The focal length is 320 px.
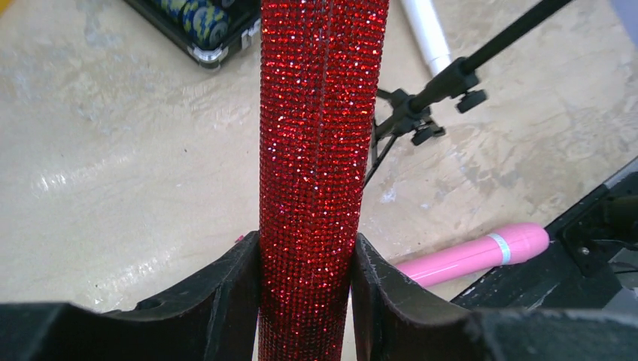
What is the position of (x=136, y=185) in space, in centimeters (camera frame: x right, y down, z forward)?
(-17.7, 0.2, 30.4)

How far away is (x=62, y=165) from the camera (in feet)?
0.95

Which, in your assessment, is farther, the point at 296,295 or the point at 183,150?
the point at 183,150

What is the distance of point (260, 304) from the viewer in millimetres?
122

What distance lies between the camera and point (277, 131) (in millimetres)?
95

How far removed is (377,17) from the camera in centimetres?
8.9

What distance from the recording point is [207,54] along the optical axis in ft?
1.01

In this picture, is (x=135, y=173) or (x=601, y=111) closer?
(x=135, y=173)

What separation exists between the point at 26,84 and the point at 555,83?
0.66 meters

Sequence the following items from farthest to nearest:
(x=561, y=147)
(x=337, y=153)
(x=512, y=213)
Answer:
(x=561, y=147)
(x=512, y=213)
(x=337, y=153)

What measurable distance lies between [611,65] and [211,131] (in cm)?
63.8

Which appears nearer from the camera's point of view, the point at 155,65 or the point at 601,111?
the point at 155,65

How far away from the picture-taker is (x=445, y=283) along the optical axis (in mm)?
372

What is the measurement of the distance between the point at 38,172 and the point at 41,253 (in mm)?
72

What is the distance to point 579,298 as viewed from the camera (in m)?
0.41

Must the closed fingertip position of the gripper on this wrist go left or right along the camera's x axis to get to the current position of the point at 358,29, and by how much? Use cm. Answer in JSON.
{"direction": "right", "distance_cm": 1.7}

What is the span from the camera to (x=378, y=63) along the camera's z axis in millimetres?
96

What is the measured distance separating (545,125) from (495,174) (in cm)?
12.6

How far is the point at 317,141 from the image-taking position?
9.3cm

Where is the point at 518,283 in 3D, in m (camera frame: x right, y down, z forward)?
(0.240, 0.123, 0.396)

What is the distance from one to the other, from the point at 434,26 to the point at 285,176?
387mm

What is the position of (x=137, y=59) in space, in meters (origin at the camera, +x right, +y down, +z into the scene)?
(-0.189, -0.126, 0.325)

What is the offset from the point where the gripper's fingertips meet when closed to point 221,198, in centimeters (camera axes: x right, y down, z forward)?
(-9.4, -0.9, 17.4)

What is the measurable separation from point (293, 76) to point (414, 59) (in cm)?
37.9

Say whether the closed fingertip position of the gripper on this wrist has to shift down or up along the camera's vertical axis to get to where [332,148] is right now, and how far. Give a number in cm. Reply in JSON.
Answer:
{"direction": "up", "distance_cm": 3.4}

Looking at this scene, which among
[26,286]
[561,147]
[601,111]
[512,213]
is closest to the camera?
[26,286]

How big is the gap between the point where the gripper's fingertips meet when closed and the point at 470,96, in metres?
0.16
